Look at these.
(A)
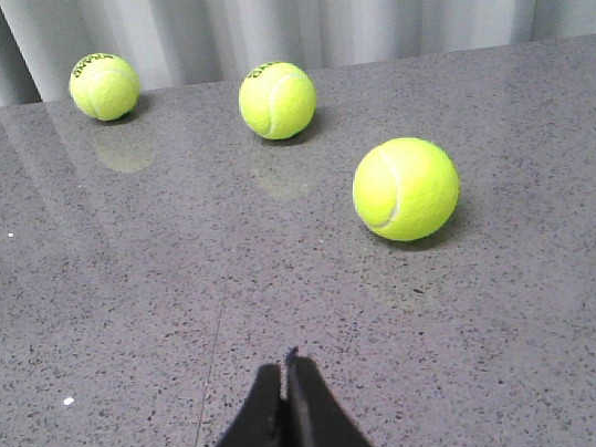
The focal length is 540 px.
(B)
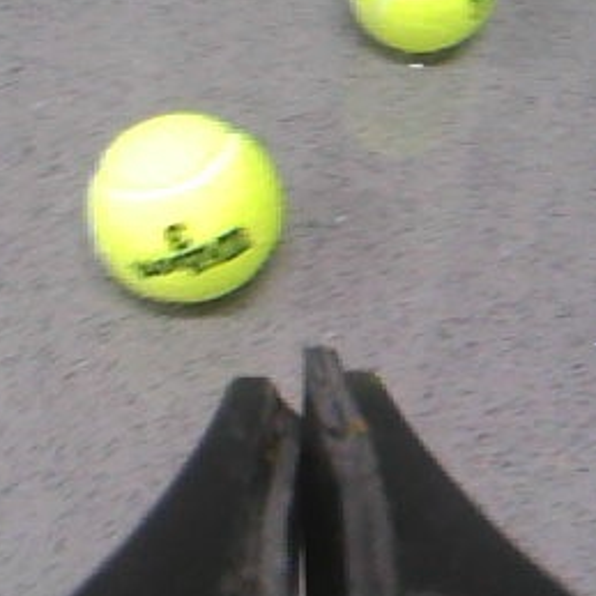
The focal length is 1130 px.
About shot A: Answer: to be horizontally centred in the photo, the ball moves left.
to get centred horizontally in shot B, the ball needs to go right.
